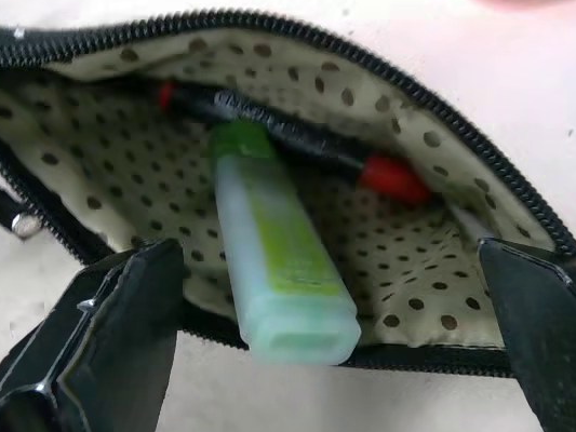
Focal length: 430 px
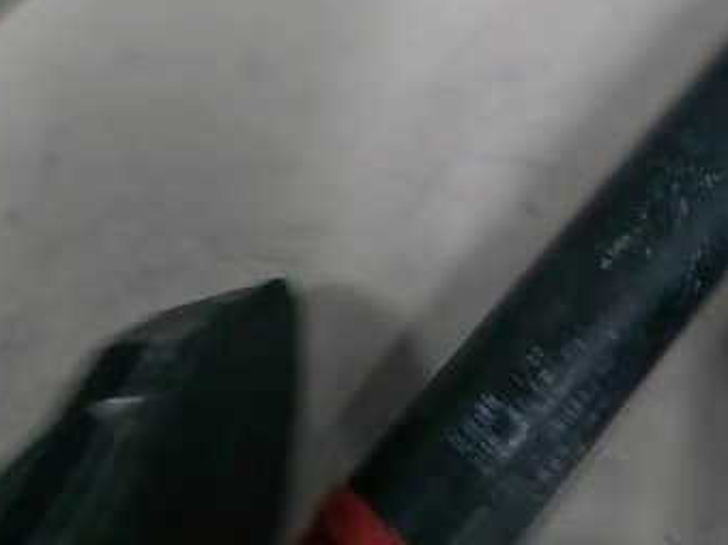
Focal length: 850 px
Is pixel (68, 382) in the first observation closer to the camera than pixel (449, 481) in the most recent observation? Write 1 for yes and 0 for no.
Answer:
1
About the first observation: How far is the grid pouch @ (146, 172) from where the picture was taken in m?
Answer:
about 0.160m
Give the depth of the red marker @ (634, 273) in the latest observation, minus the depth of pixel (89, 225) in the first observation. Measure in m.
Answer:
-0.036m
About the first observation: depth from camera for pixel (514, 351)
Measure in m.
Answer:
about 0.085m
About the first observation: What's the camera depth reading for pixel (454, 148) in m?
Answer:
about 0.101m
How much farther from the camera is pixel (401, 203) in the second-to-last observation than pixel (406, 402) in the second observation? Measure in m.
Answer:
0.060m
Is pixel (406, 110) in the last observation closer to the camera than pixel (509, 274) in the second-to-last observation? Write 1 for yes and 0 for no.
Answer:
0
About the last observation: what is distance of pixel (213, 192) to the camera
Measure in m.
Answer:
about 0.113m
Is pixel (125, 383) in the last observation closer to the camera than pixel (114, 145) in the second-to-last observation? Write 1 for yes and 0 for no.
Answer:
1
